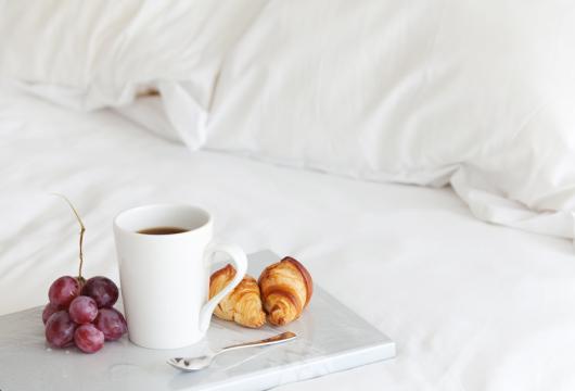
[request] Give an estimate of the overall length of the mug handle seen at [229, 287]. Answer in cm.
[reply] Tip to tip, the mug handle seen at [229, 287] measures about 7.6 centimetres.
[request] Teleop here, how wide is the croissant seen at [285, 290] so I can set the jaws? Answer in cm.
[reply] To fit around the croissant seen at [285, 290], the fingers should spread 4.4 centimetres.
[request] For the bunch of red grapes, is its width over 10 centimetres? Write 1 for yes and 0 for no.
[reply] 0
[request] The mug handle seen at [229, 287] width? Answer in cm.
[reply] Width-wise, the mug handle seen at [229, 287] comes in at 3.2 centimetres.
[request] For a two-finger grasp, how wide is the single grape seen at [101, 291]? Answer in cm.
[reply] Measured across, the single grape seen at [101, 291] comes to 2.3 centimetres.
